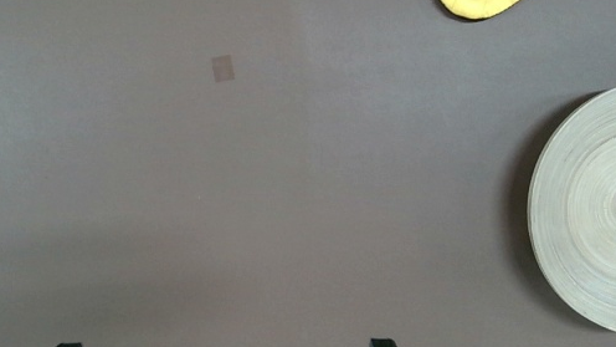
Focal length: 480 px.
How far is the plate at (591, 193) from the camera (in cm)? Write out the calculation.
True size ≈ 25.6 cm
Opposite edges: (590, 100), (590, 319)
Apparent size = 319 - 100 = 219 px
Depth = focal length × true size / apparent size = 480 × 25.6 / 219 = 56.1 cm
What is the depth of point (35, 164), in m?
0.583
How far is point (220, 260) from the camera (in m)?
0.589
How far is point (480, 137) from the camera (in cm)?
58.3
